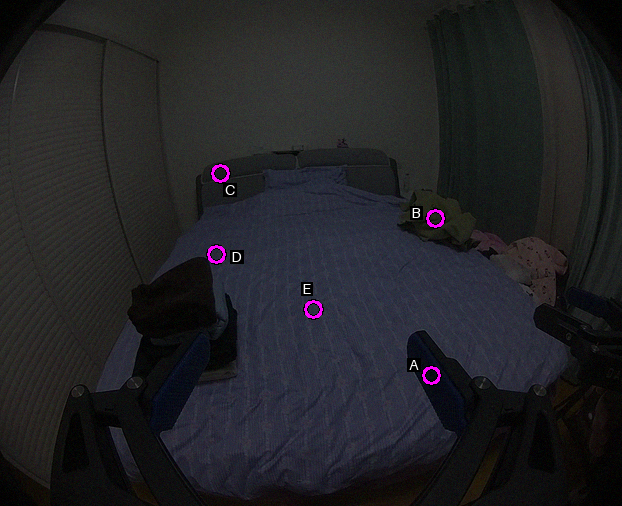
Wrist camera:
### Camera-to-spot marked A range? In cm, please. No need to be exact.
8 cm

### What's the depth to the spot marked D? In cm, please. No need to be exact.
117 cm

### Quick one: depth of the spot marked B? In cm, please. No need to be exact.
118 cm

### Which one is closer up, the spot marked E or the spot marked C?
The spot marked E

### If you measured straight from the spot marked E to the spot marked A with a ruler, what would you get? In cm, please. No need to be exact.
71 cm

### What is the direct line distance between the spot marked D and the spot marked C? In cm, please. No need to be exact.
119 cm

